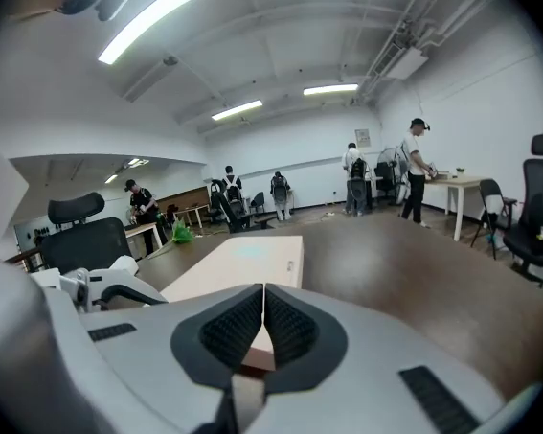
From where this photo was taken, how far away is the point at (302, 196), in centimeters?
456.6 centimeters
